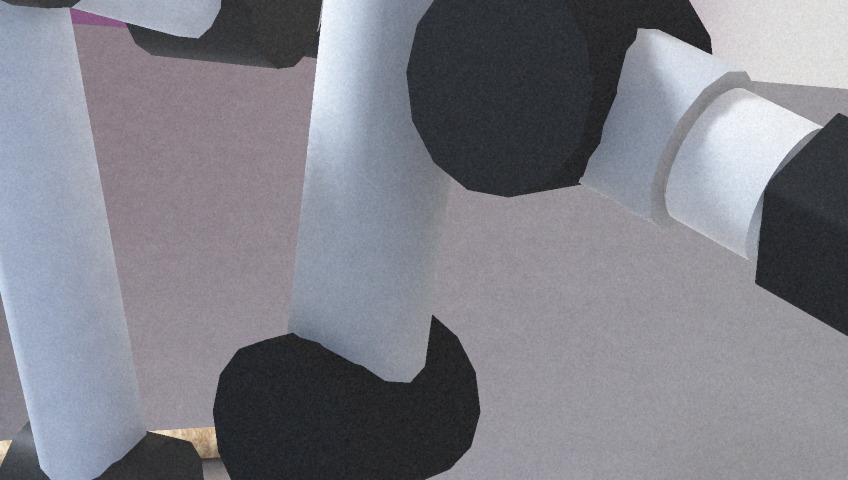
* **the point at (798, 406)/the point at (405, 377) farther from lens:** the point at (798, 406)
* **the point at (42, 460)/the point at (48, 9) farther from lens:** the point at (42, 460)
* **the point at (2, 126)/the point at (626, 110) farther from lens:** the point at (2, 126)
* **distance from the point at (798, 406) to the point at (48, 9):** 948 mm
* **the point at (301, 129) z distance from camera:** 3038 mm
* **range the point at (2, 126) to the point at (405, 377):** 215 mm
